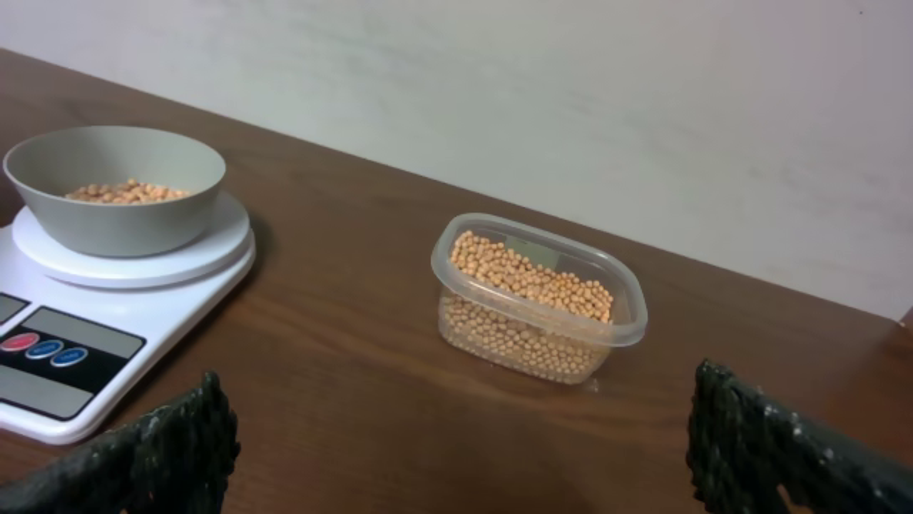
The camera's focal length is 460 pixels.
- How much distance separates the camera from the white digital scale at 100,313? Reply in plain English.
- Approximately 27.1cm.
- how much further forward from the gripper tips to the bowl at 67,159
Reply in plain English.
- The bowl at 67,159 is 24.0cm ahead.
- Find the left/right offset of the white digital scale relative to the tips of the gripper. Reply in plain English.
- 20.8cm to the left or so.
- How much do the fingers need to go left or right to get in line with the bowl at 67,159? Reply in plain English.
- Best guess: 26.6cm to the left.
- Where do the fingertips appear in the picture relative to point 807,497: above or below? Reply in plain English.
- In the picture, the fingertips are above point 807,497.
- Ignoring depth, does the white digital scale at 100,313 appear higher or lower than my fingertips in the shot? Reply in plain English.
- In the shot, the white digital scale at 100,313 appears higher than the fingertips.
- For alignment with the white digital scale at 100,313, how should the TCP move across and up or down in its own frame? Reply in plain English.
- Move the gripper 20.8cm to the left and 7.3cm down.
